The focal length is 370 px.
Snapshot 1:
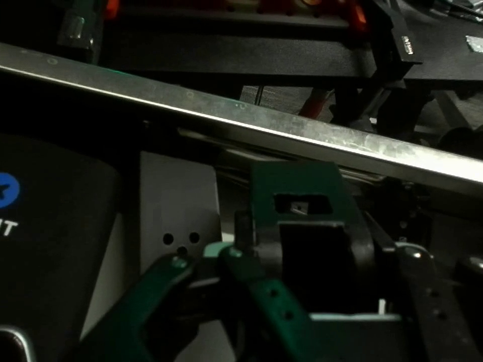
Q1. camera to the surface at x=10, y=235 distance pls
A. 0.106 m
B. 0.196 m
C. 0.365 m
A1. B

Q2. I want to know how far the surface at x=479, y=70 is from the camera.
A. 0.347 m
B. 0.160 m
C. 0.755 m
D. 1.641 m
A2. A

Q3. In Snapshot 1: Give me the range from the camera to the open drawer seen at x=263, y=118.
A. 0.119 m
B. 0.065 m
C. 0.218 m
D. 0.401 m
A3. C

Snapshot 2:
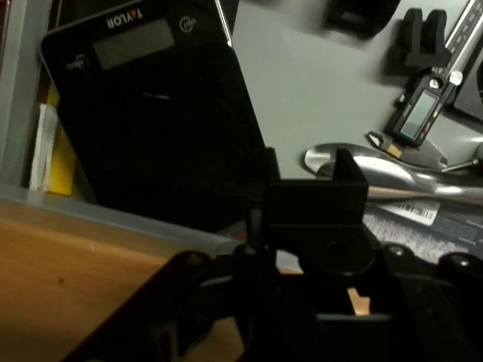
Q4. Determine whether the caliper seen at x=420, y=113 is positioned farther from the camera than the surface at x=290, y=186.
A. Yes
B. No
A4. A

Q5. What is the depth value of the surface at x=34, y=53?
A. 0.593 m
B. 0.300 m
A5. B

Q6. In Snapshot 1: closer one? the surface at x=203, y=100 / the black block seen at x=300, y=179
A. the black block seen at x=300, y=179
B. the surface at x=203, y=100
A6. A

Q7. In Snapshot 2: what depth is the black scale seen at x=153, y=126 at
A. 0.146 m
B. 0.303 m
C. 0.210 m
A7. B

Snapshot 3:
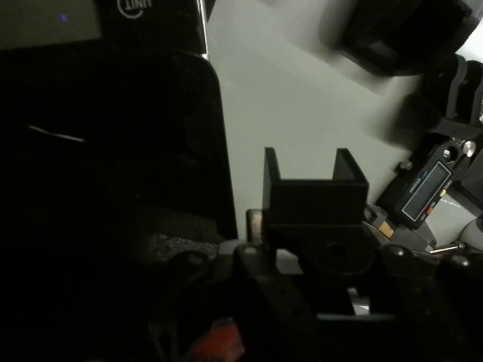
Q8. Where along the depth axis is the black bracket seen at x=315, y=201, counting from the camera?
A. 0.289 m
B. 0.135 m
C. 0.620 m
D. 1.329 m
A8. B

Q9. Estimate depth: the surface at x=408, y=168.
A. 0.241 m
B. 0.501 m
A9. A

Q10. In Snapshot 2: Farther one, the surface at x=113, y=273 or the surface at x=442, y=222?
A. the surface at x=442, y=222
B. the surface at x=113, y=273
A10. A

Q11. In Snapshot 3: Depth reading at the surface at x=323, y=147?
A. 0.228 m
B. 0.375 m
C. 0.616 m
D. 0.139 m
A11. A

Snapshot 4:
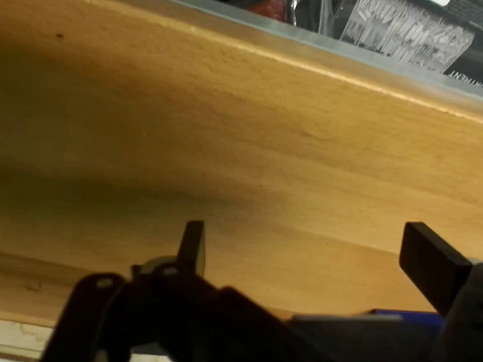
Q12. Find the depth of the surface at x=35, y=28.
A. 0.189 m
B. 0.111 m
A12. A

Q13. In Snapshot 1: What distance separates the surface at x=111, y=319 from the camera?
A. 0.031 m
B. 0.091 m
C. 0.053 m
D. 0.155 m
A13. B

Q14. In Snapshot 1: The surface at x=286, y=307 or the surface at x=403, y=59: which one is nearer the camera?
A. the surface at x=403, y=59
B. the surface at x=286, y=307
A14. B

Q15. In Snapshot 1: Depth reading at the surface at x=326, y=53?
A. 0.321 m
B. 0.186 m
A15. A

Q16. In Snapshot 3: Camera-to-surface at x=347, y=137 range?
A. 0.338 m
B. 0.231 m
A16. B

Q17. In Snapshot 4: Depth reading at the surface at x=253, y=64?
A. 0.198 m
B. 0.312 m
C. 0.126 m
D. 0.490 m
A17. A

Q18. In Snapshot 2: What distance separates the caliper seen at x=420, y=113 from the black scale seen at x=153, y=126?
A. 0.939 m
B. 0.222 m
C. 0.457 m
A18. B

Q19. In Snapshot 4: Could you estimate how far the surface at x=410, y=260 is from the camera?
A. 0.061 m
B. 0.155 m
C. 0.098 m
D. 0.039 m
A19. B

